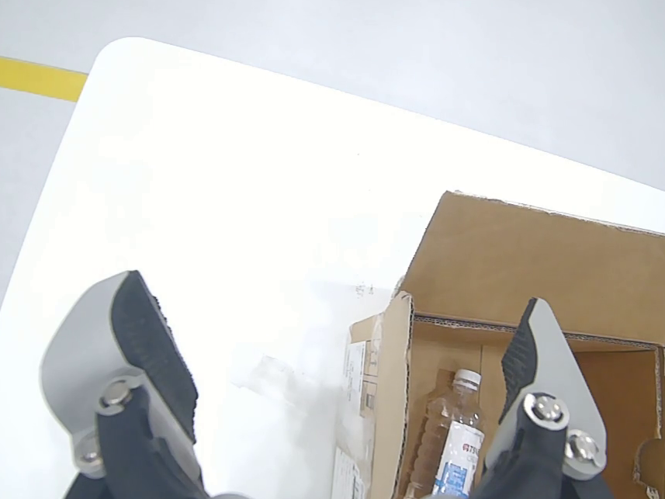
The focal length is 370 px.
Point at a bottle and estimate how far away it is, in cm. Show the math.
Location: (444, 466)
Edges: (422, 435), (479, 449)
Apparent span = sqrt((479 - 422)^2 + (449 - 435)^2) = 59 px
True span: about 6.4 cm
Distance from the camera = focal length * true span / apparent span = 370 * 6.4 / 59 = 40.1 cm
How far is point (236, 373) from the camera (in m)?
0.436
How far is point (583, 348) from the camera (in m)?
0.408
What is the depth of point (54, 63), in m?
1.079
